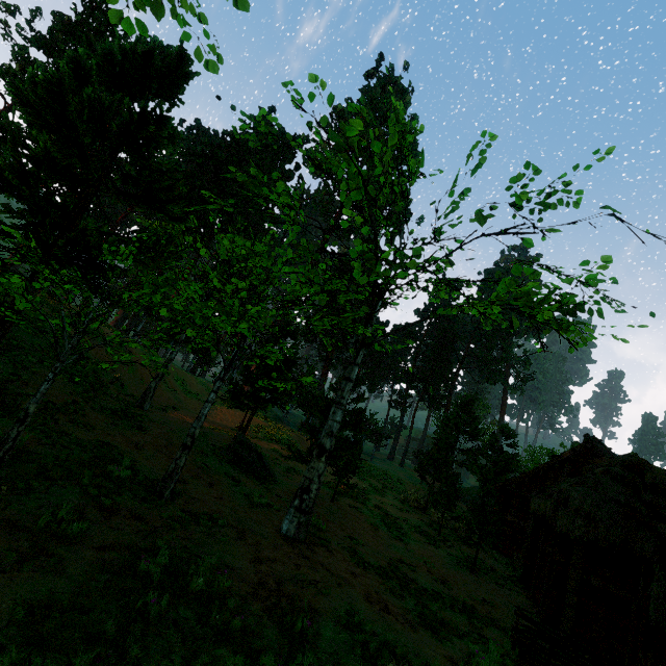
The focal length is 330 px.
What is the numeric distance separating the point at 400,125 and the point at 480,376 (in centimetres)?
6483

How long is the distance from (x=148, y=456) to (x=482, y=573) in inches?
580

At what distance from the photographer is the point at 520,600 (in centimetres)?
1315

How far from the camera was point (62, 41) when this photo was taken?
25.6 meters

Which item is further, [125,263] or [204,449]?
[204,449]

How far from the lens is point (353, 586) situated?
7859 millimetres

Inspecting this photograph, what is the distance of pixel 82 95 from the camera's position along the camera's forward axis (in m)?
10.6

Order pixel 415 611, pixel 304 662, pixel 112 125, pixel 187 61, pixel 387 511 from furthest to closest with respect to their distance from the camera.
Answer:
pixel 387 511 → pixel 187 61 → pixel 112 125 → pixel 415 611 → pixel 304 662

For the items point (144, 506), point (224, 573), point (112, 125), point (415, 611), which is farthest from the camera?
point (112, 125)

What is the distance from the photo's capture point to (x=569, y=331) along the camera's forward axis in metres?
9.10

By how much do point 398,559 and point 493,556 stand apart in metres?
10.2

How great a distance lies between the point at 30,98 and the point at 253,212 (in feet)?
114

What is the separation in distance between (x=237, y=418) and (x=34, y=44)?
111 feet

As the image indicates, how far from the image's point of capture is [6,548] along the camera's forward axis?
185 inches

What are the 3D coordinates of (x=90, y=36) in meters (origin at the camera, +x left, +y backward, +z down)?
(19.62, -26.89, -23.91)

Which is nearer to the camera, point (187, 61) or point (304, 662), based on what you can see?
point (304, 662)

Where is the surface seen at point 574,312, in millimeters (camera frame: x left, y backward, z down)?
(-6516, -8969, -547)

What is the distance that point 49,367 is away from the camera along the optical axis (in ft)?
46.9

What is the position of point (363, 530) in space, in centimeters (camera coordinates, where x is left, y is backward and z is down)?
(-134, -1458, 863)

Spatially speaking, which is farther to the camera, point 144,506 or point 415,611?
point 415,611

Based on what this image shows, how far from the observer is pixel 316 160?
10.5 meters

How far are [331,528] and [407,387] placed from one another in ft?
160

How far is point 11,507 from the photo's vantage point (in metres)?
5.69
